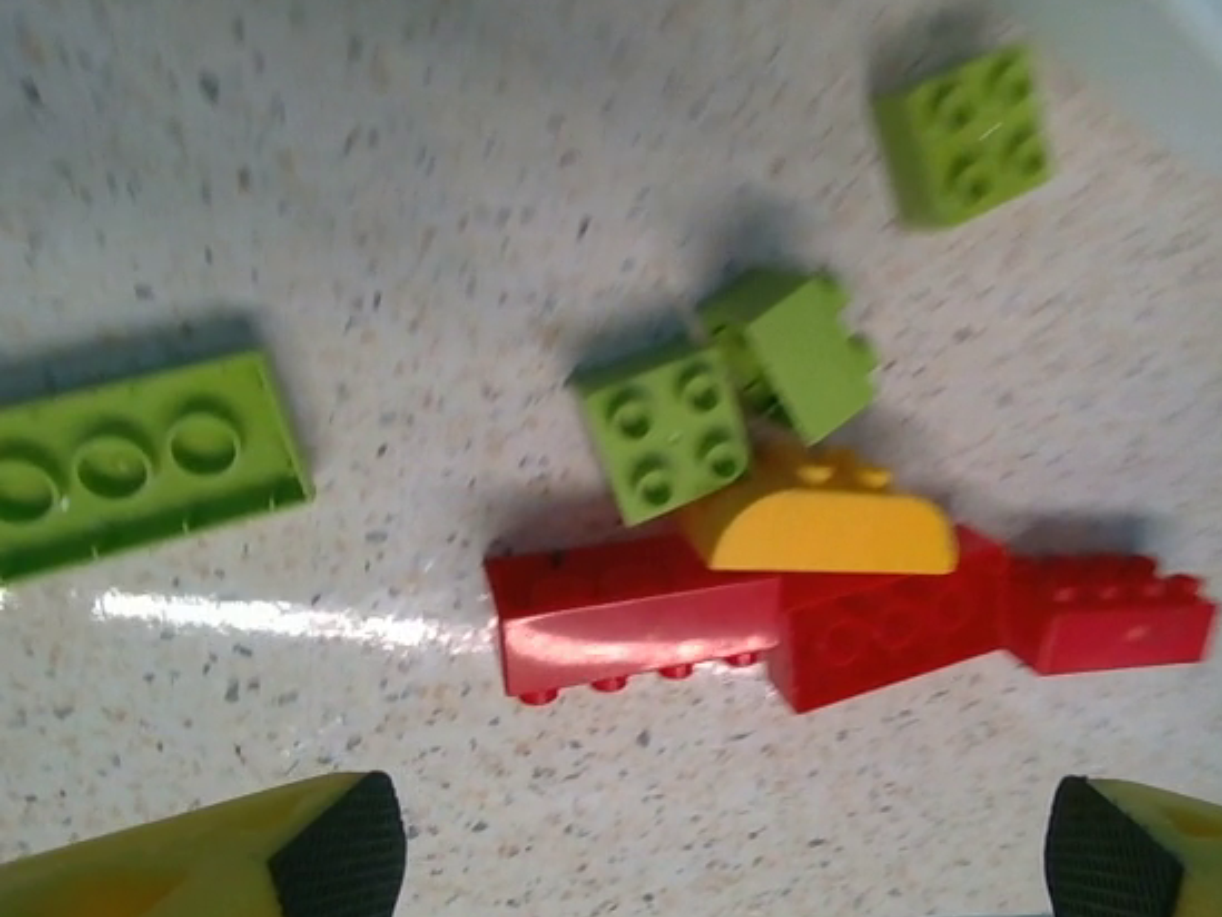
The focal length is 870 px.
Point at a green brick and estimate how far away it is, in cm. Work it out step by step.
Location: (145, 459)
Edge pixels: (115, 383), (158, 540)
Size in pixels = sqrt((158 - 115)**2 + (540 - 383)**2) = 163 px
Physical size ~ 3.1 cm
Distance from the camera = focal length * physical size / size in pixels = 870 * 3.1 / 163 = 16.5 cm
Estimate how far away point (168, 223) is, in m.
0.162
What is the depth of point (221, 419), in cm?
16.4
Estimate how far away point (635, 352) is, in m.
0.200
